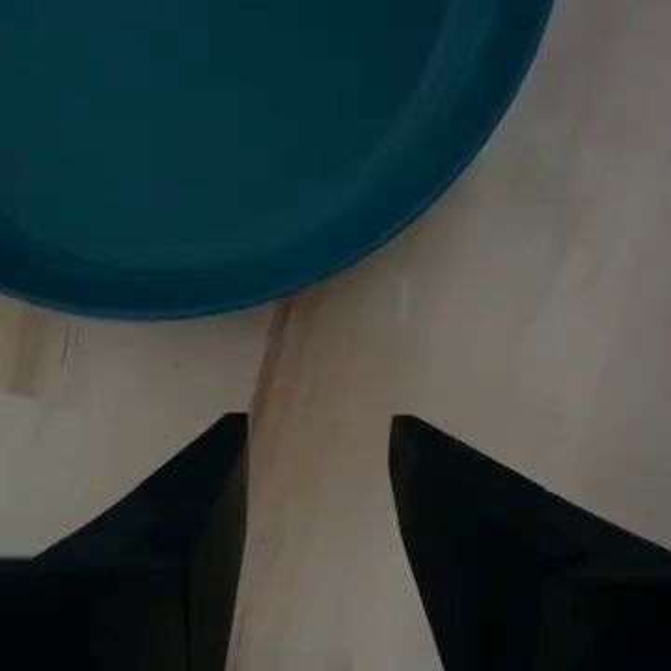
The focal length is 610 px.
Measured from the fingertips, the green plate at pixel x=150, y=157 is 0.100m away.
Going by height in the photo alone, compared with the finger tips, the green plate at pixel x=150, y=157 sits higher.
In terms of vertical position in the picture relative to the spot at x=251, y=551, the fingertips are further up.
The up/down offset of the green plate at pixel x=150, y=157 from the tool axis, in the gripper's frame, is 0.046m up.
